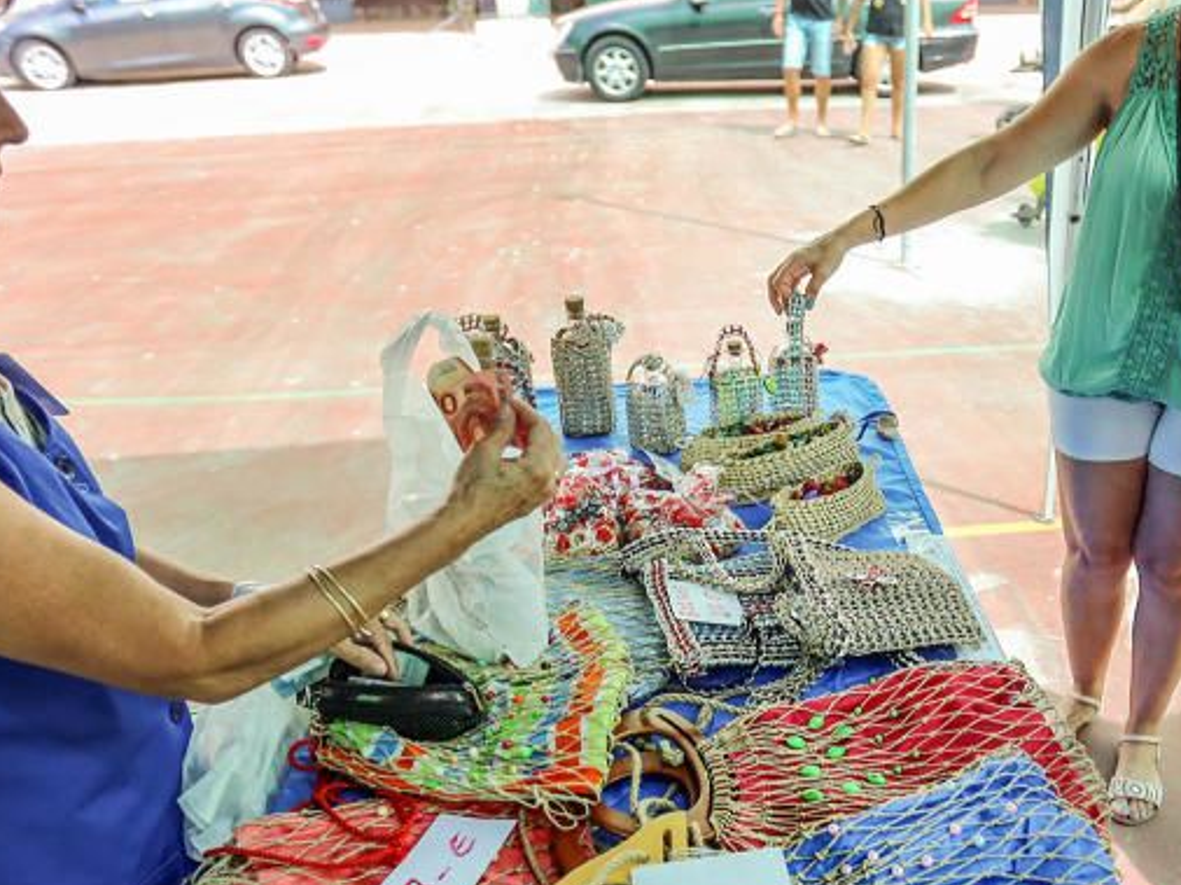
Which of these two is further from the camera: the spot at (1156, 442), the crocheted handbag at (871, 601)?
spot at (1156, 442)
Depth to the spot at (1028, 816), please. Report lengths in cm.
109.2
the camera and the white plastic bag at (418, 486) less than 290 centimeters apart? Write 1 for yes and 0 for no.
1
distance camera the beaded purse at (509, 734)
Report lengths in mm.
1205
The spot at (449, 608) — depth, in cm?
130.3
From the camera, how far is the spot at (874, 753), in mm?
1207
